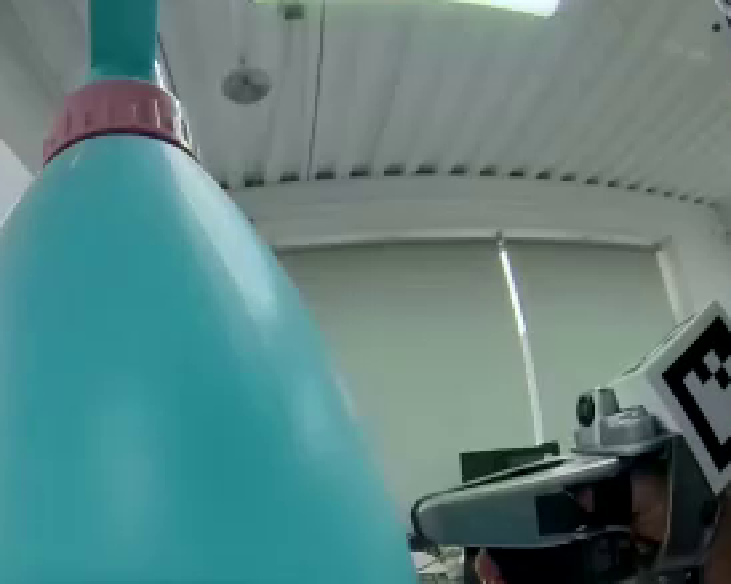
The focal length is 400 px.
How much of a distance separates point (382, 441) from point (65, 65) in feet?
9.176

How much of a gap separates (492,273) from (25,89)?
312.3cm

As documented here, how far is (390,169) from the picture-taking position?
9.796 ft

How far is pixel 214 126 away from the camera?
2.232 metres

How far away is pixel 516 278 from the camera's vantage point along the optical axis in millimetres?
3338

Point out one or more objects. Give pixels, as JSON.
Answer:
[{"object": "pink collar", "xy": [118, 126]}]

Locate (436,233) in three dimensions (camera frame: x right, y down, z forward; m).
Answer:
(0.488, -0.404, 3.076)

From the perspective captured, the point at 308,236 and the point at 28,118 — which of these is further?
the point at 308,236

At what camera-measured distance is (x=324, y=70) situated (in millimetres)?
2093

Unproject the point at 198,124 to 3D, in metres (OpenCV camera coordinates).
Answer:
(-0.837, -0.986, 2.176)

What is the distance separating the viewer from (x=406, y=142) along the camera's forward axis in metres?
2.751

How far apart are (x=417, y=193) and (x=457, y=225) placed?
0.347 meters

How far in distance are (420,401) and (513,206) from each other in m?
1.574

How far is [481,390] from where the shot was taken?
2.981m

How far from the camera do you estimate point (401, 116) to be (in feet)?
8.273

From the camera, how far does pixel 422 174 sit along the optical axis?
10.329 ft

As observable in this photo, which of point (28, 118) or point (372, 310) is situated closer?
point (28, 118)

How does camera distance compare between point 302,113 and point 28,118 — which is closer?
point 28,118
